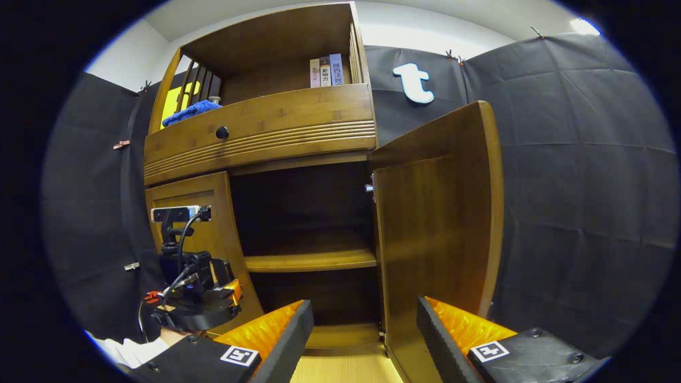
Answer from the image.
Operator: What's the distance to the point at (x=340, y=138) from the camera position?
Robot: Approximately 37.1 centimeters.
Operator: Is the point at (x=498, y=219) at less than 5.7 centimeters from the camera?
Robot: no
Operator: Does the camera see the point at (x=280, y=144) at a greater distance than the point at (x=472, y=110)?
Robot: yes
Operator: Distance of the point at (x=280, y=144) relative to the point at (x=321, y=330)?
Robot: Best guess: 57.6 centimeters.
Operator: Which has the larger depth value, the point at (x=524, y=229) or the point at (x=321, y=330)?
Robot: The point at (x=524, y=229) lies farther out.
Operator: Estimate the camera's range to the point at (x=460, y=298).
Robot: About 12.5 centimeters.
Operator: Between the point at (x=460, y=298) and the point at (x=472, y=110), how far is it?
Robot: Around 14.7 centimeters, point to point.
